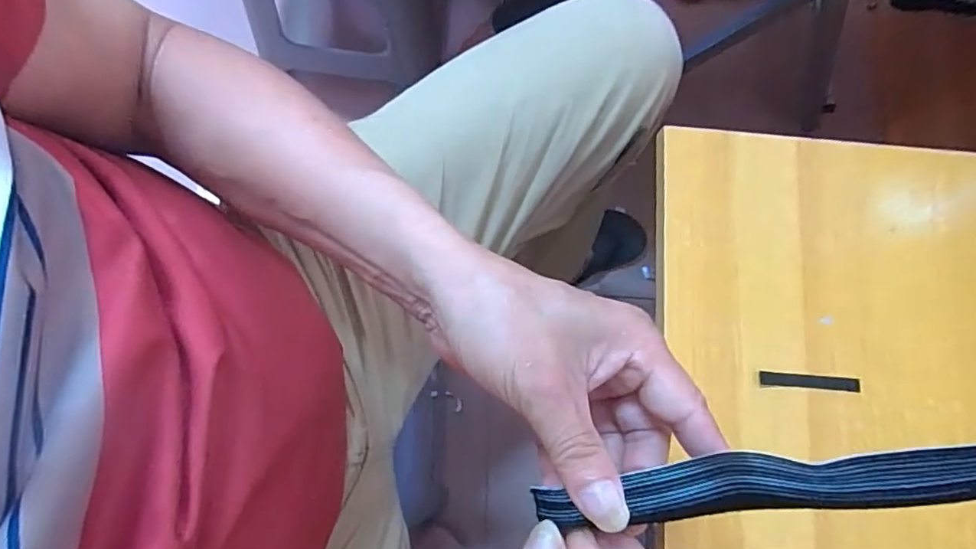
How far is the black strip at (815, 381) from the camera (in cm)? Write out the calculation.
Opposite edges: (757, 378), (860, 385)
Physical span ≈ 6.9 cm
Span in the image = sqrt((860 - 757)^2 + (385 - 378)^2) = 103 px
Focal length ≈ 530 px
Distance = focal length * physical span / span in the image = 530 * 6.9 / 103 = 35.5 cm
